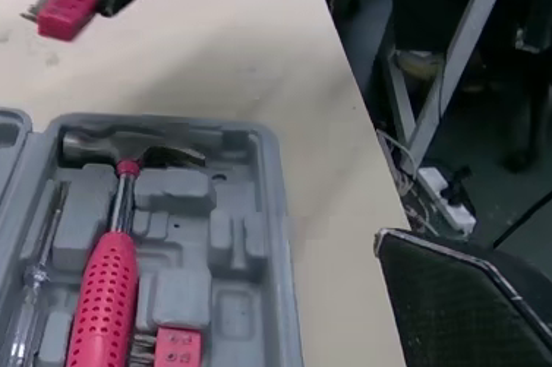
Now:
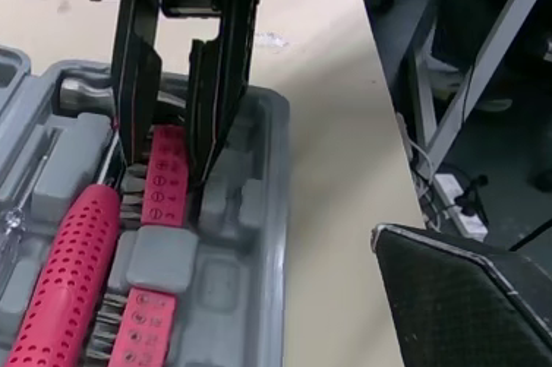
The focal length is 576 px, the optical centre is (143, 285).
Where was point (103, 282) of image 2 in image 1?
[131, 325]
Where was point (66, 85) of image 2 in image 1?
[68, 139]
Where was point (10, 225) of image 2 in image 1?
[37, 279]
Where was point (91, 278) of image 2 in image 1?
[121, 323]
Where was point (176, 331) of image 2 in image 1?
[204, 363]
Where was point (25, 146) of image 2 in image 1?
[40, 203]
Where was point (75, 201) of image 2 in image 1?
[94, 249]
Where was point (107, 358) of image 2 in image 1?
out of view
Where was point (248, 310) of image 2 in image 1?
[267, 336]
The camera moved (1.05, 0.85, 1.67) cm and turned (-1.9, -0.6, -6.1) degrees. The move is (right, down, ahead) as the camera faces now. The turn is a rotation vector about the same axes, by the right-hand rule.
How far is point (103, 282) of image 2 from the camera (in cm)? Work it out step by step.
In image 1: (131, 325)
Lens distortion: small
Without the rotation = (131, 325) rotated by (1.9, 0.6, 6.1) degrees = (134, 305)
Parallax in x = 134 - 103 = 31 px
Pixels from centre = 134 - 143 = -9 px
Depth = (focal length · move right - pixels from centre · move ahead) / parallax = (576 · 1.05 - (-9) · 1.67) / 31 = (604.8 - (-15.03)) / 31 = 619.83 / 31 = 20.0 cm
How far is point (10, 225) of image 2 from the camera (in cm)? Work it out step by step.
In image 1: (37, 279)
Lens distortion: small
Without the rotation = (37, 279) rotated by (1.9, 0.6, 6.1) degrees = (45, 249)
Parallax in x = 45 - 10 = 35 px
Pixels from centre = 45 - 143 = -98 px
Depth = (focal length · move right - pixels from centre · move ahead) / parallax = (576 · 1.05 - (-98) · 1.67) / 35 = (604.8 - (-163.66)) / 35 = 768.46 / 35 = 22.0 cm
